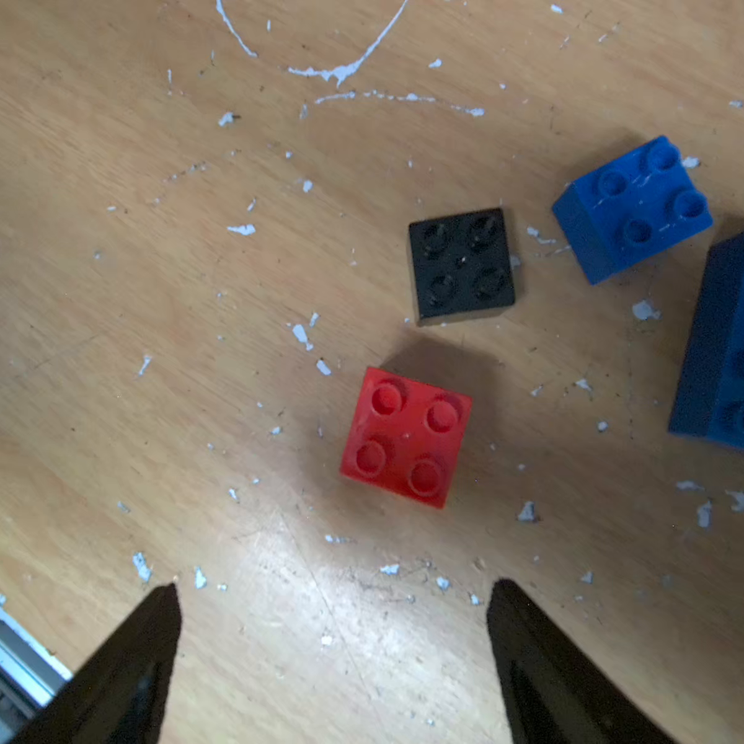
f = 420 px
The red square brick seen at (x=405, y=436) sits 4.7 inches from the camera.
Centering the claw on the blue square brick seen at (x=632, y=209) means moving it 3.9 inches to the right and 2.8 inches up.
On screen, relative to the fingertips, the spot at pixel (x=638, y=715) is lower.
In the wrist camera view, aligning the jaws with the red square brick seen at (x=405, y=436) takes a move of 0.9 inches to the right and 0.7 inches up.
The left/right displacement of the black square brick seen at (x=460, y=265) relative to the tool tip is 1.7 inches to the right.
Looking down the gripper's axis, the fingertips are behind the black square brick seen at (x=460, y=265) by 3.0 inches.
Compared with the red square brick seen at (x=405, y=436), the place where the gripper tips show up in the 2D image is lower.
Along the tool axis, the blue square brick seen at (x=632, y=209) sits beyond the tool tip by 3.1 inches.
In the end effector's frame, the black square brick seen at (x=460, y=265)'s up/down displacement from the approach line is 2.2 inches up.
